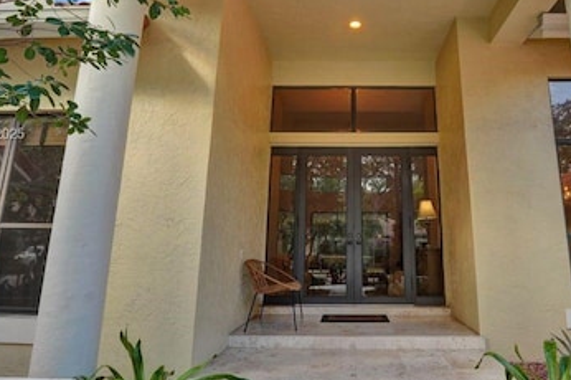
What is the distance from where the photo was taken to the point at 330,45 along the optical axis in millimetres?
6619

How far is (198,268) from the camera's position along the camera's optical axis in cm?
435

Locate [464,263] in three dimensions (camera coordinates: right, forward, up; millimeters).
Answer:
(2377, 5517, -952)

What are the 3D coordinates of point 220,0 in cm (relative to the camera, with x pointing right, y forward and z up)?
(-70, 463, 209)

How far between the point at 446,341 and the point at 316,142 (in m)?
3.60

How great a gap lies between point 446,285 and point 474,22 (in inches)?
154

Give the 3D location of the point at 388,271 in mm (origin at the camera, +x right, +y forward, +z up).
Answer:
(1685, 6885, -1272)

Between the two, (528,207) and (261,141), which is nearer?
(528,207)

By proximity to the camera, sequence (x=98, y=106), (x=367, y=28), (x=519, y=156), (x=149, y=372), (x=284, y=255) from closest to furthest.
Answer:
(x=98, y=106) → (x=149, y=372) → (x=519, y=156) → (x=367, y=28) → (x=284, y=255)

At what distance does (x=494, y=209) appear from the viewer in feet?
16.5

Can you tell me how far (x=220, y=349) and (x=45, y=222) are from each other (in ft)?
8.34

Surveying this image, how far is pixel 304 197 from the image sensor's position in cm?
718

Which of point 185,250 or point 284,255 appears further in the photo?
point 284,255

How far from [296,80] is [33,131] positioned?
370cm

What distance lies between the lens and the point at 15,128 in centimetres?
577

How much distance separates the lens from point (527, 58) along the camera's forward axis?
525 cm

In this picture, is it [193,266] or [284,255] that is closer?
[193,266]

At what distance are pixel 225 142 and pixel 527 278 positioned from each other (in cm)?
388

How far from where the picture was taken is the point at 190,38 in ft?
15.1

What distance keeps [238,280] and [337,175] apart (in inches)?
95.6

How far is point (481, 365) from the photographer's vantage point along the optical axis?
4.26 metres

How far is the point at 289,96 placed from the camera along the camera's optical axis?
7367mm

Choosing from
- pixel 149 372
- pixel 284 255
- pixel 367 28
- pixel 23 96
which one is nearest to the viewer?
pixel 23 96
